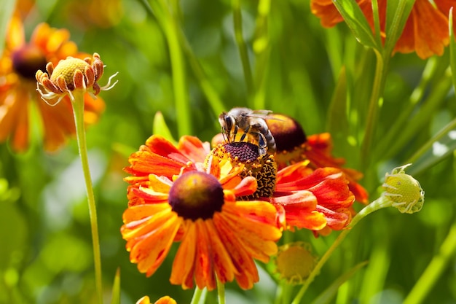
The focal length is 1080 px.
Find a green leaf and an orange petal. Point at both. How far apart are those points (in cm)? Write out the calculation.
Green leaf: at (339, 107), depth ≈ 32.2 cm
Orange petal: at (237, 253), depth ≈ 24.9 cm
Gap across the image ≈ 4.8 cm
Depth gap = 32.2 − 24.9 = 7.3 cm
Straight-line distance = √(gap across the image² + depth gap²) = √(4.8² + 7.3²) = 8.7 cm
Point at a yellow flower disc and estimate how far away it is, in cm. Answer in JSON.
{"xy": [68, 69], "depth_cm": 25.9}
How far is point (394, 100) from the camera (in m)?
0.427
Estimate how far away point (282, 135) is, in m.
0.316
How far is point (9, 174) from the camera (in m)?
0.401
